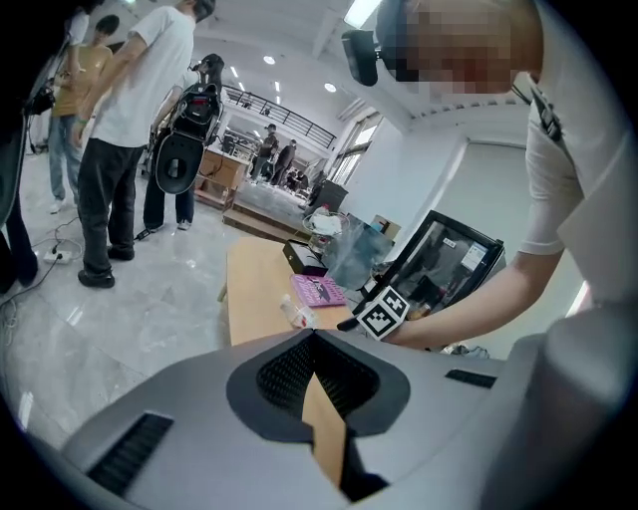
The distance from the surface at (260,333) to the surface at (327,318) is 26.9 cm.
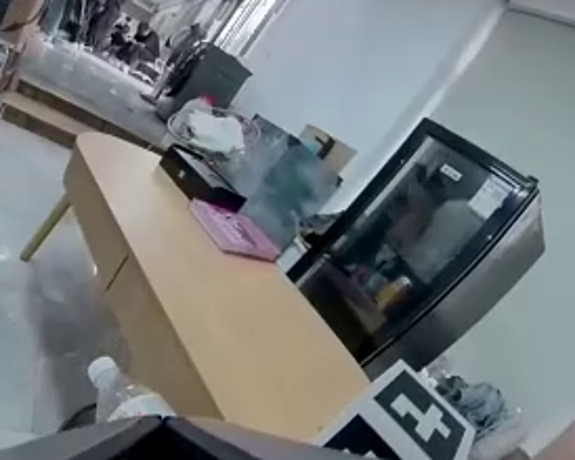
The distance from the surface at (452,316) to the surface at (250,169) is 134.6 cm.
